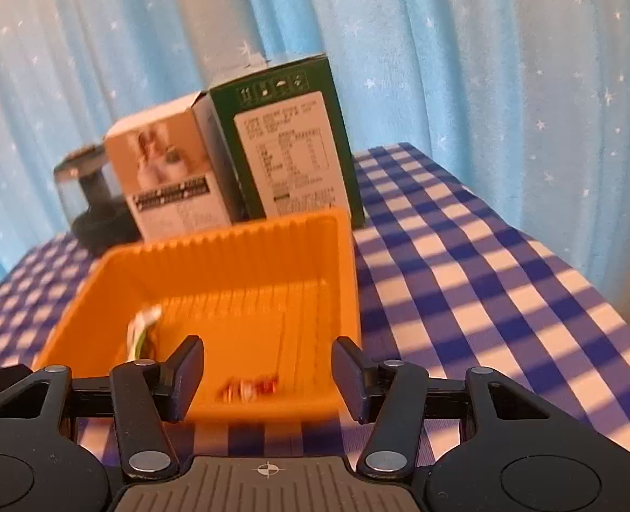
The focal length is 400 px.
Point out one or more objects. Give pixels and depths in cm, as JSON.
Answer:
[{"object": "tray", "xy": [226, 253], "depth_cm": 39.8}, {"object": "white candy", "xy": [142, 329], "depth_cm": 35.1}, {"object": "red wrapped candy", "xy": [250, 388], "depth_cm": 31.0}]

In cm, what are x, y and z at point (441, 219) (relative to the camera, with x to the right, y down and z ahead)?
(14.8, -4.1, 45.1)

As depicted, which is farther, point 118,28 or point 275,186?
point 118,28

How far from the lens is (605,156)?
65.2 cm

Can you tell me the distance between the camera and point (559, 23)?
0.53m

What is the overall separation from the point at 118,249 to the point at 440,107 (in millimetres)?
619

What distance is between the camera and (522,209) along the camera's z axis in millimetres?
776

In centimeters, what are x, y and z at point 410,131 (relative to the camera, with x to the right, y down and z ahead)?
(17.8, -22.6, 70.1)

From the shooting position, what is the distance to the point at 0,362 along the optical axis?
386 millimetres

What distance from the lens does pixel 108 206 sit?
0.57 m

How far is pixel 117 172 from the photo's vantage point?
486 mm

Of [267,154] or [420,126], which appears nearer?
[267,154]

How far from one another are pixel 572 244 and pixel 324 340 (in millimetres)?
716

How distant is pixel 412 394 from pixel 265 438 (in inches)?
8.75

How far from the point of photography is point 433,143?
2.494ft

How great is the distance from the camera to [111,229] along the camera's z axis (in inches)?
21.85

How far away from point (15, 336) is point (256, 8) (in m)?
0.68

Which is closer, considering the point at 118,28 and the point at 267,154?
the point at 267,154
